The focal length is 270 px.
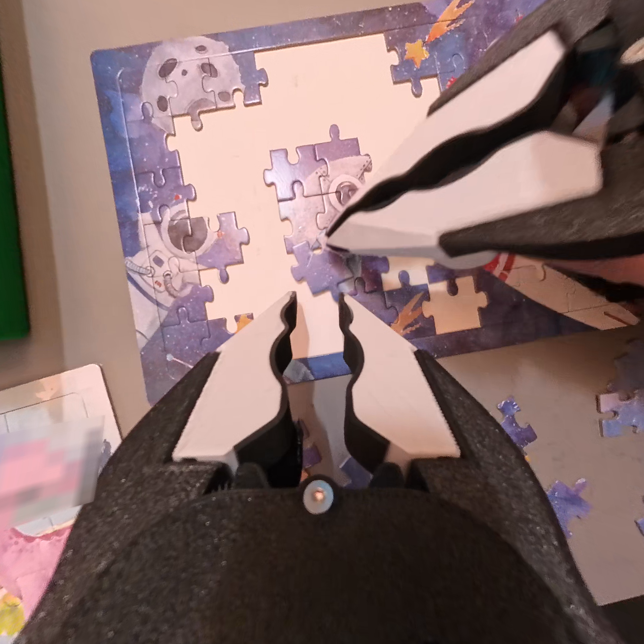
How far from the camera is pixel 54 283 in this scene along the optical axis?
0.528 ft

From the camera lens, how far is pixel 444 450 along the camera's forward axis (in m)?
0.06

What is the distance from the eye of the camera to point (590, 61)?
80mm

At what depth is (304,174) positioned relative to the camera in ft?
0.54

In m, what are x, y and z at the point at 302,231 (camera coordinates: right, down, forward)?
(-0.012, -0.055, 0.163)

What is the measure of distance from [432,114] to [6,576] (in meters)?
0.33

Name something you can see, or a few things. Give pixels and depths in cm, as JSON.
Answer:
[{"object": "puzzle tray", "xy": [115, 146], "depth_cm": 16.2}]

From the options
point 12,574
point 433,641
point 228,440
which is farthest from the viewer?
point 12,574

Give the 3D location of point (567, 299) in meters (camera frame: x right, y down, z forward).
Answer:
(0.150, -0.014, 0.165)

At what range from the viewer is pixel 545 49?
0.09 meters

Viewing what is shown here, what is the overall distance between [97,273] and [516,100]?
0.705 ft

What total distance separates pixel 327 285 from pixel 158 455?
0.398ft

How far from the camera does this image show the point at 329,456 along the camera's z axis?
16.3 cm

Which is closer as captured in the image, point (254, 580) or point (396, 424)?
point (254, 580)

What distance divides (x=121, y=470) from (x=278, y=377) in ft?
0.14

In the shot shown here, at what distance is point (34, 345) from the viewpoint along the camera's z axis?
0.526 feet

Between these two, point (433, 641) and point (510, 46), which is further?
point (510, 46)

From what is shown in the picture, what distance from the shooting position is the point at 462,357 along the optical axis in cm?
16.4
